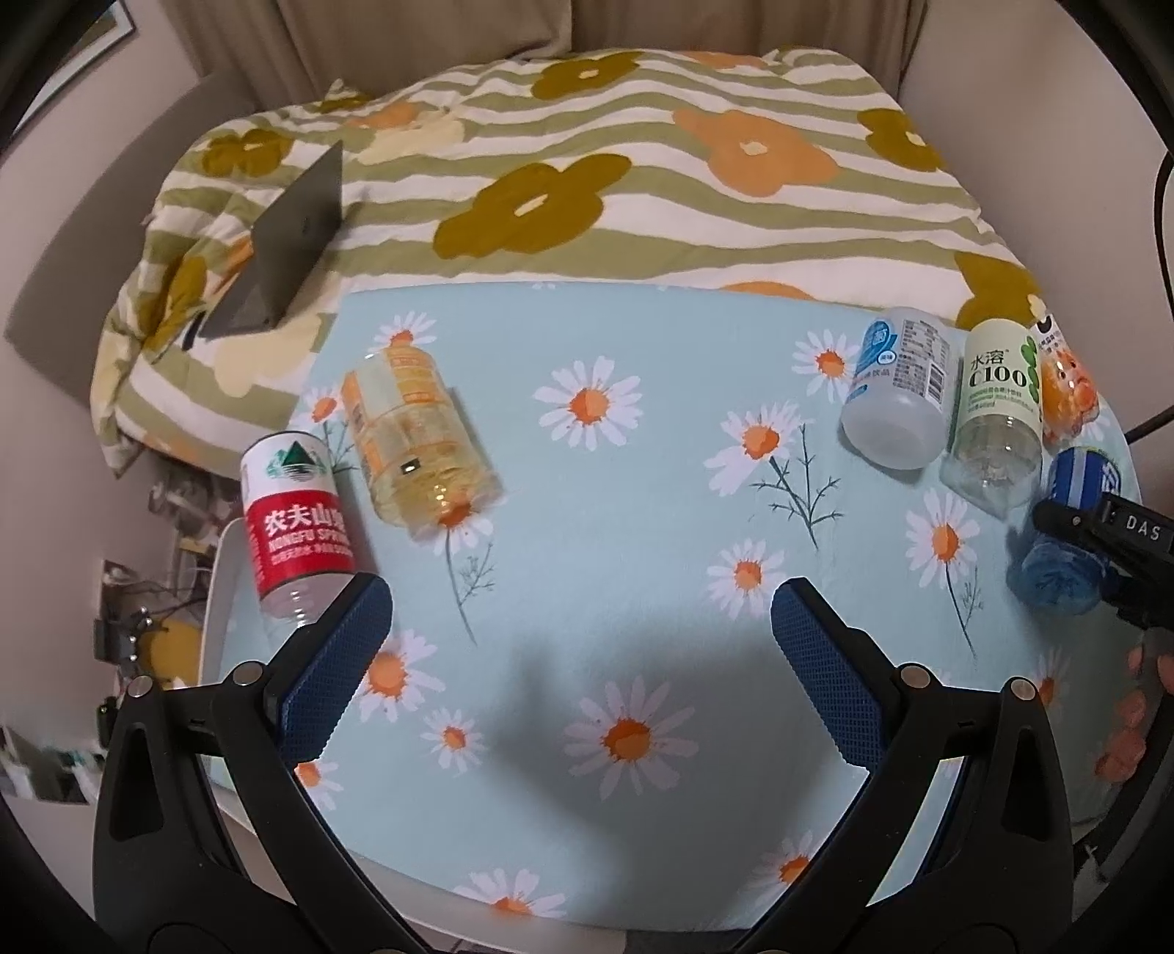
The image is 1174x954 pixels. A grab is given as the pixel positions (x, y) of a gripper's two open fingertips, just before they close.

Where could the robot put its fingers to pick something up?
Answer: [[357, 464], [475, 400]]

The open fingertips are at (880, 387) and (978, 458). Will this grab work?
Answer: No

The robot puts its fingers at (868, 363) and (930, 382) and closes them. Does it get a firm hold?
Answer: No

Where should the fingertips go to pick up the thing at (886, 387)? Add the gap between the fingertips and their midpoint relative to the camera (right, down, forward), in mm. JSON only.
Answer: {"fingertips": [[841, 354], [953, 418]], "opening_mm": 82, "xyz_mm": [179, -35, 208]}

